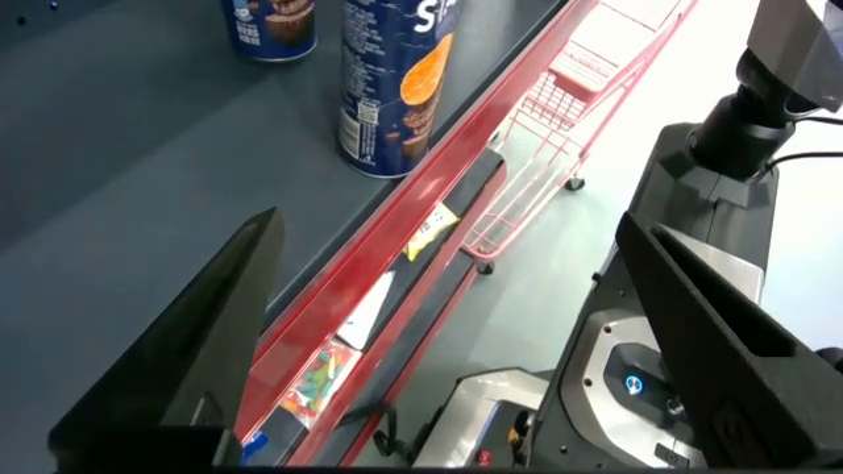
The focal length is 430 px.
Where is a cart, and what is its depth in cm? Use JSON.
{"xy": [567, 109], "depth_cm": 85.4}
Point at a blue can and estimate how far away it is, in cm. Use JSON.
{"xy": [397, 30], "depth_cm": 22.2}
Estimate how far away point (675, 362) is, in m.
0.100
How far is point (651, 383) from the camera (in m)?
0.399
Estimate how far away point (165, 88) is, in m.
0.319
